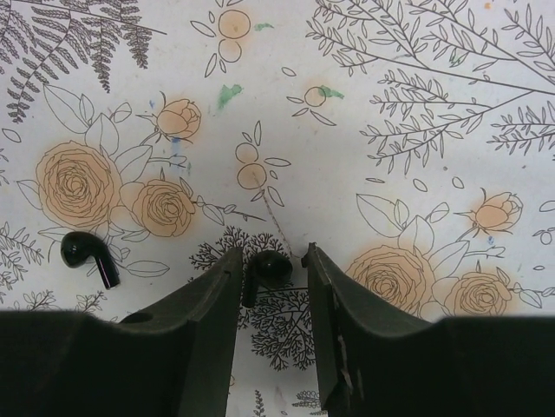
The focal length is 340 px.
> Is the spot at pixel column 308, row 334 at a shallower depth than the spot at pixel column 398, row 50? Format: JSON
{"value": false}
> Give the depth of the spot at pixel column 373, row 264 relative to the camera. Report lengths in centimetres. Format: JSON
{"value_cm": 15.1}
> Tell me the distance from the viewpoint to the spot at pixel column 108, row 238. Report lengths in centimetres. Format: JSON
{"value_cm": 15.8}
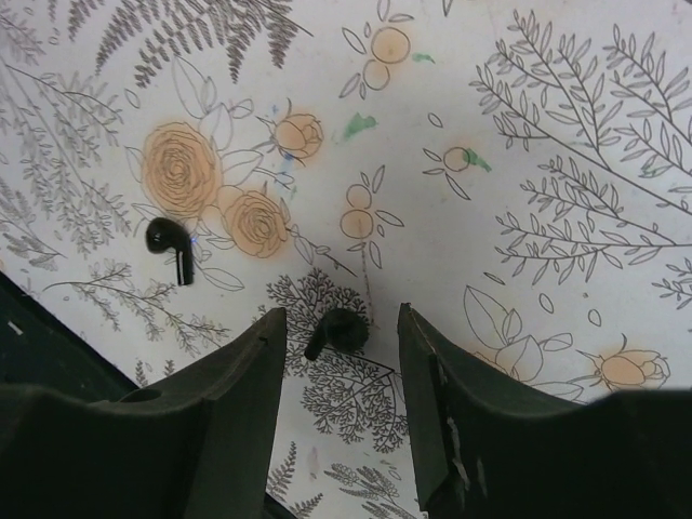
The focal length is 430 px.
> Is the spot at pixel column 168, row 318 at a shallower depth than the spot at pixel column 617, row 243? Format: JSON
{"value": false}
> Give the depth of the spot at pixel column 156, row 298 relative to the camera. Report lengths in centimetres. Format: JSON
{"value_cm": 19.9}
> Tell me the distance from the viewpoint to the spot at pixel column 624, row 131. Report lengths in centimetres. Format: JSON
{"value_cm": 12.4}
